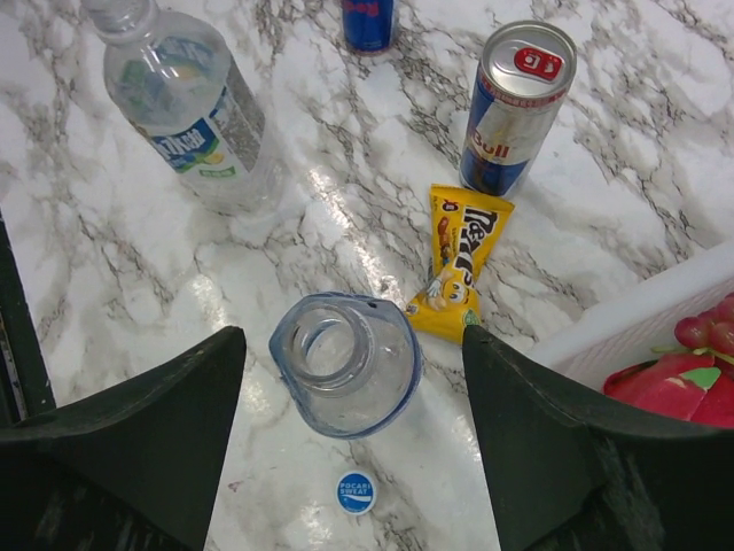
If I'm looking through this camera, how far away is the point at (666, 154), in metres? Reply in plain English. The camera is 0.362 m from the point at (666, 154).
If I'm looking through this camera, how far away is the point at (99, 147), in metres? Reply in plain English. The camera is 0.417 m from the point at (99, 147).
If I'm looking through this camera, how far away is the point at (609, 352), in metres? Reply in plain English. The camera is 0.261 m from the point at (609, 352).
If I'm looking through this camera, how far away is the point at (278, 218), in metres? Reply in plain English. The camera is 0.379 m from the point at (278, 218).
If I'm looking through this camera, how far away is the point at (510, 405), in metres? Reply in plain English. The camera is 0.097 m from the point at (510, 405).
